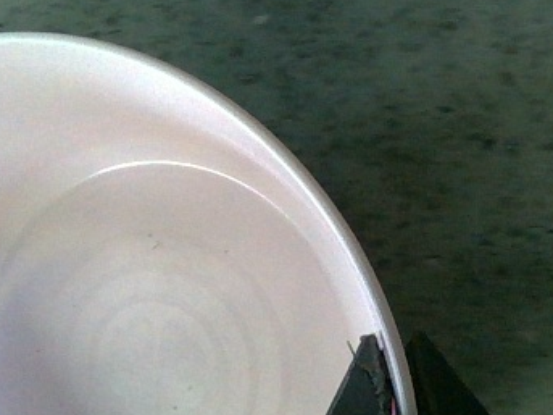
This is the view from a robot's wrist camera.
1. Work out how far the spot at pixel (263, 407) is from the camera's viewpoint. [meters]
0.131
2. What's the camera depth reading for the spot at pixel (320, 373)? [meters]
0.125
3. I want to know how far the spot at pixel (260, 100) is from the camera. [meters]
0.155
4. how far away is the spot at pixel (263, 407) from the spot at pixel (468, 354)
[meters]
0.044
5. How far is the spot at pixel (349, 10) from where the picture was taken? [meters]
0.150
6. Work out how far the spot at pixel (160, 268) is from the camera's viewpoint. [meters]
0.139
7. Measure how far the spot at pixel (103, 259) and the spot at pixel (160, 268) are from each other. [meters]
0.014
